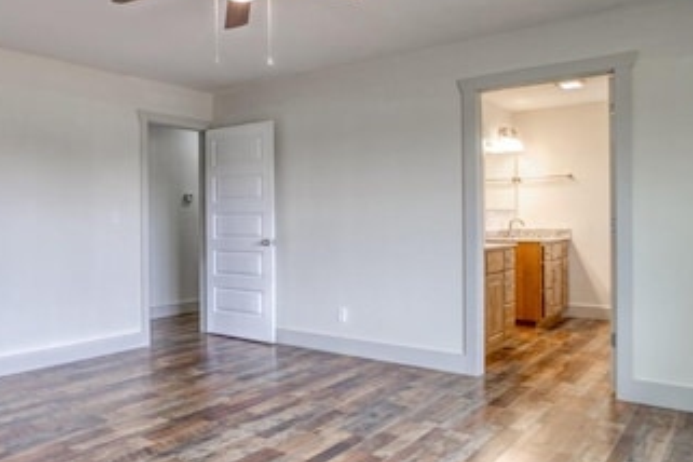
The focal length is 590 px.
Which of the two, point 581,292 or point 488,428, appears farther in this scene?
point 581,292

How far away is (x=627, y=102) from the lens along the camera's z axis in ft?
14.0

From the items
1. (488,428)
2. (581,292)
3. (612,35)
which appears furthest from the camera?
(581,292)

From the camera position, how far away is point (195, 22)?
12.7 ft

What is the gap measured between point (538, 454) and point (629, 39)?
2.68m

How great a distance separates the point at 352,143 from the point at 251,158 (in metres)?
1.08

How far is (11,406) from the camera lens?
3531 mm

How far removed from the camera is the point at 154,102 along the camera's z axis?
18.2ft

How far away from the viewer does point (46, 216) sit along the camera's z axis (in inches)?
180

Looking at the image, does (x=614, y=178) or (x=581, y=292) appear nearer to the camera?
(x=614, y=178)

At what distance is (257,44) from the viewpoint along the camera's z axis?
4508mm

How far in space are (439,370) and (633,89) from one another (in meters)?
2.37

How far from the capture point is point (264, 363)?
495cm

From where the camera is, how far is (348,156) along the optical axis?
17.6 feet

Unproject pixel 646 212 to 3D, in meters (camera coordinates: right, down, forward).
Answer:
(1.83, -0.12, 4.25)

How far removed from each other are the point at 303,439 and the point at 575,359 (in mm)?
3035

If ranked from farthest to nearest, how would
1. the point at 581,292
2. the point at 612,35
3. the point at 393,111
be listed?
the point at 581,292, the point at 393,111, the point at 612,35

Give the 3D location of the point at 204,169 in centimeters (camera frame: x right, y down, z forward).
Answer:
(-156, -66, 623)

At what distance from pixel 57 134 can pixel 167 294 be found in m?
3.18

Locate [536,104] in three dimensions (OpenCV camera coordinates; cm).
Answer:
(212, -148, 758)

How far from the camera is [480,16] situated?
13.9 feet

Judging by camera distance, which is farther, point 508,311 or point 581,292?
point 581,292

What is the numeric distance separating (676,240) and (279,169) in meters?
3.16
